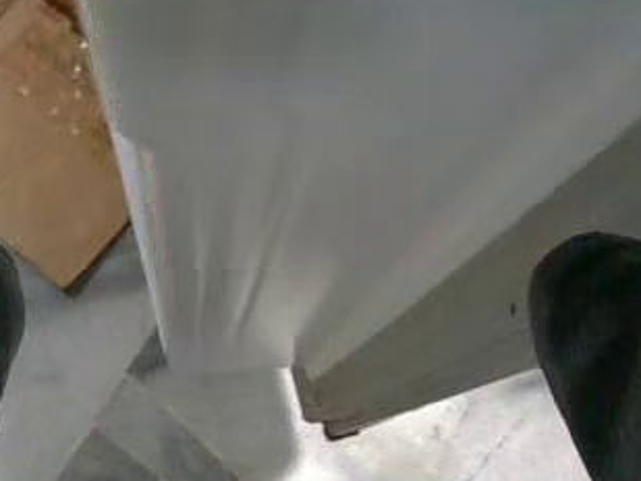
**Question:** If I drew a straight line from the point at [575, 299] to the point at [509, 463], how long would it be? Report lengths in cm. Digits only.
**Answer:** 64.6

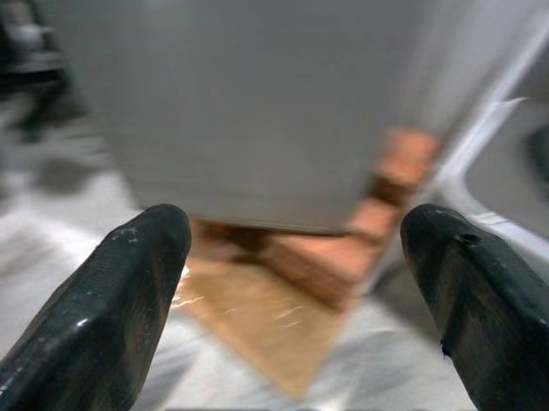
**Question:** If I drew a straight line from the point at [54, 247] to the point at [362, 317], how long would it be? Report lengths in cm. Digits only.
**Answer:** 75.5

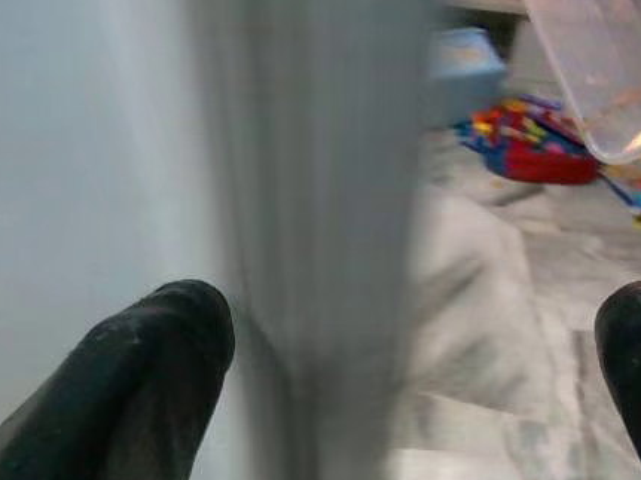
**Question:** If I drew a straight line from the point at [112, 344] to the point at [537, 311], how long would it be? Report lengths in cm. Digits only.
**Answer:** 121.5

